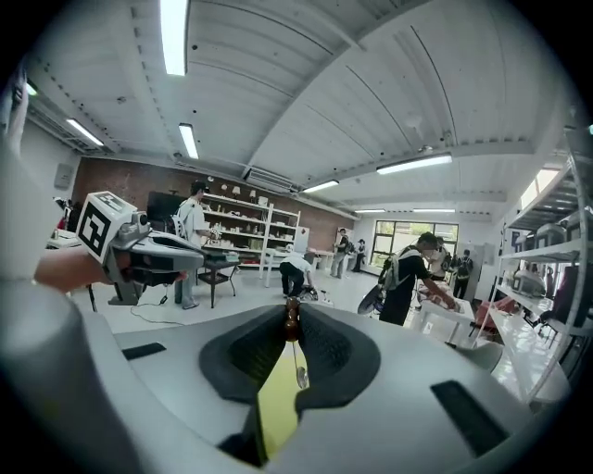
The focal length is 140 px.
Prompt: Quick one: depth of pixel (384, 182)? Tell me briefly.
Response: Maybe 10.2 ft.

Prompt: What's the distance to pixel (252, 134) from the camera position? Answer in a sentence.
Response: I'd estimate 7.3 ft.

Prompt: Pixel (188, 191) is how far from the camera? Tell me briefly.
Response: Approximately 10.8 ft.

Prompt: What depth would a depth sensor at the camera report for pixel (261, 206)? Answer in a sentence.
Response: The camera is 12.8 ft from pixel (261, 206).

Prompt: Please report the distance between the lens and pixel (358, 135). Answer in a sentence.
Response: I'd say 6.0 ft.

Prompt: How far is pixel (321, 180) from where the picture was taken? Tell me briefly.
Response: Estimated at 12.6 ft.

Prompt: Guess how far pixel (309, 132) is from the lens. Answer in a sentence.
Response: It's about 6.7 ft away.

Prompt: Taking depth into account, what's the distance between pixel (261, 206) and pixel (384, 182)? Tell me briefly.
Response: Best guess: 11.1 ft.

